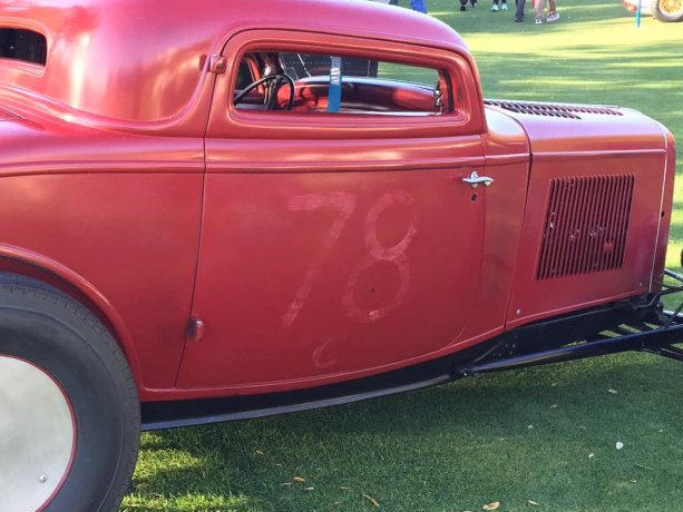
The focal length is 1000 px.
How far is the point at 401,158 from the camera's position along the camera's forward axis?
3494 mm

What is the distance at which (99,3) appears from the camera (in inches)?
123

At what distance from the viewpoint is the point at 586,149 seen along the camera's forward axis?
4162 millimetres

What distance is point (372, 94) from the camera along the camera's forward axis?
167 inches

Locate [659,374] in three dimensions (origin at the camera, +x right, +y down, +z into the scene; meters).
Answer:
(1.53, 0.58, 4.99)

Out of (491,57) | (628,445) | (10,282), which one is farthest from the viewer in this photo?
(491,57)

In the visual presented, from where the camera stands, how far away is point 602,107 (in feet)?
15.5

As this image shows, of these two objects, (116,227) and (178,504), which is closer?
(116,227)

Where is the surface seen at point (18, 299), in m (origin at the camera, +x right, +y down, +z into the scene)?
(-0.90, 0.12, 2.69)

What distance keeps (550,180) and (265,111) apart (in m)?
1.32

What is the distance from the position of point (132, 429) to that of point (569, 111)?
8.28 feet

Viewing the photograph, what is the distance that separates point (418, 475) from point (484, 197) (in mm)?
1079

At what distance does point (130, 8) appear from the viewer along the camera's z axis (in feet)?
10.1

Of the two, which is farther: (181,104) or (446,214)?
(446,214)

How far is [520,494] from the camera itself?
147 inches

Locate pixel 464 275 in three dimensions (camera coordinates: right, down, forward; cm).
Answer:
(45, 7, 378)

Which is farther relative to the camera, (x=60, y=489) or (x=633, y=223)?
(x=633, y=223)

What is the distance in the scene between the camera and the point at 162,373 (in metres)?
3.22

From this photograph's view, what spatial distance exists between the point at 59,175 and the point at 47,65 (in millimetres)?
545

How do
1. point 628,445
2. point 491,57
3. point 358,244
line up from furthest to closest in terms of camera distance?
1. point 491,57
2. point 628,445
3. point 358,244

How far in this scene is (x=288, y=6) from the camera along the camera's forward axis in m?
3.32

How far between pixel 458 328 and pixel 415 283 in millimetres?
366

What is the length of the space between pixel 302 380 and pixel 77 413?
0.93 meters
